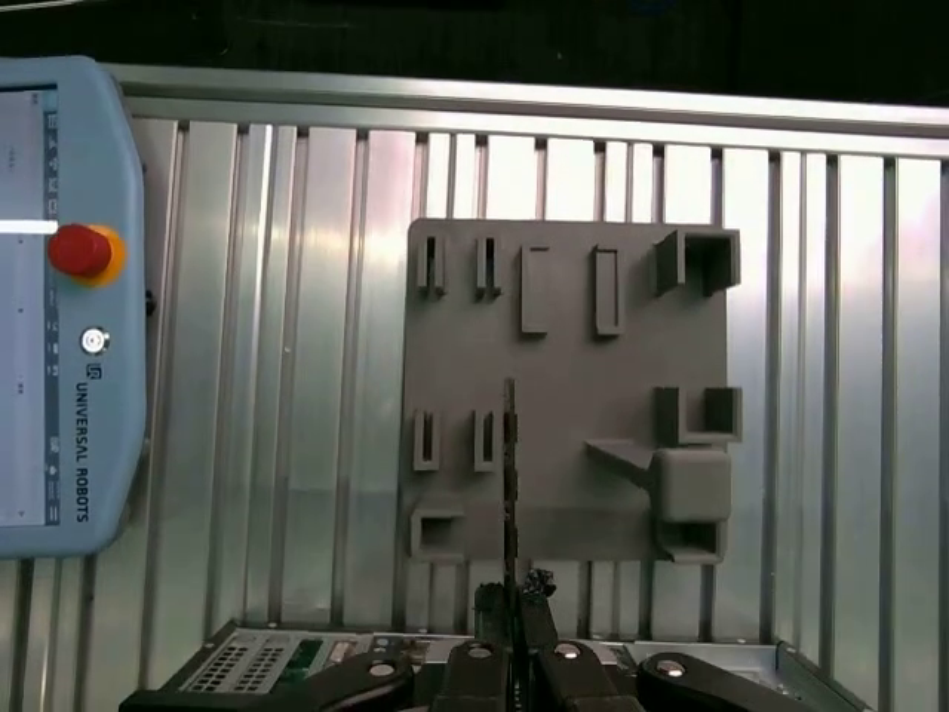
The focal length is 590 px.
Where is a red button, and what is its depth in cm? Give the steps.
Location: (80, 251)
Edges: (68, 273), (90, 228)
Size in the image = √((90 − 68)² + (273 − 228)²) = 50 px
Physical size ≈ 2.8 cm
Distance = focal length × physical size ÷ size in the image = 590 × 2.8 ÷ 50 = 33.0 cm
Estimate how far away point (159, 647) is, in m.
0.37
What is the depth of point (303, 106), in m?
0.39
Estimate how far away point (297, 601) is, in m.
0.37
